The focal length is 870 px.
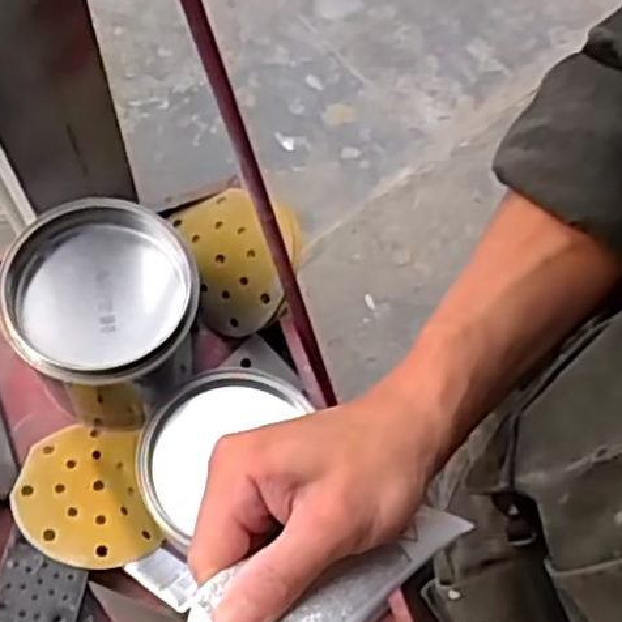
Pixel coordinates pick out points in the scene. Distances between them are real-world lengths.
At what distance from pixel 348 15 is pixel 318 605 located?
160.1cm

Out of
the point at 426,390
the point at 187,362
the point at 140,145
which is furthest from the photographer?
the point at 140,145

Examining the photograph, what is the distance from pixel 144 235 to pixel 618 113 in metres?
0.40

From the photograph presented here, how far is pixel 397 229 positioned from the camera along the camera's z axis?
63.06 inches

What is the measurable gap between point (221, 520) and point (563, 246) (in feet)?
0.64

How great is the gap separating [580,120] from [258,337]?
0.43 m

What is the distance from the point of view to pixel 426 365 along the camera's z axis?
35.5cm

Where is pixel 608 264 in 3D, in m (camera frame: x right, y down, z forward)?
(0.133, -0.020, 0.403)

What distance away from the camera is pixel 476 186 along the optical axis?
1.63m

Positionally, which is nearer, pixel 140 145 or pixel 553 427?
pixel 553 427

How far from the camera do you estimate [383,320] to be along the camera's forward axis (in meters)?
1.53

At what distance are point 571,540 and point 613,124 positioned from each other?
0.18 m

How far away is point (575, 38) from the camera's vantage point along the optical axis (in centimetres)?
173.8

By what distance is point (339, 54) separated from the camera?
1.73 m

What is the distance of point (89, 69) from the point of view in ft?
2.15

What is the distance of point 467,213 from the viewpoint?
161.0 centimetres

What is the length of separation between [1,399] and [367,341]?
2.688 feet

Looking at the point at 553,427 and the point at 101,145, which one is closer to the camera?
the point at 553,427

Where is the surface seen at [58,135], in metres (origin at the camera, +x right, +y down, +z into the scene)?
(-0.203, -0.140, 0.700)

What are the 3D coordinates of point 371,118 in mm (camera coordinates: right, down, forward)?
(112, -358, 1679)

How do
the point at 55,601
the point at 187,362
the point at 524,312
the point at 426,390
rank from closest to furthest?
the point at 426,390 → the point at 524,312 → the point at 55,601 → the point at 187,362

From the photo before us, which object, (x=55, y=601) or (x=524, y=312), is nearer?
(x=524, y=312)

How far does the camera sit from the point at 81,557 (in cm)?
68.8
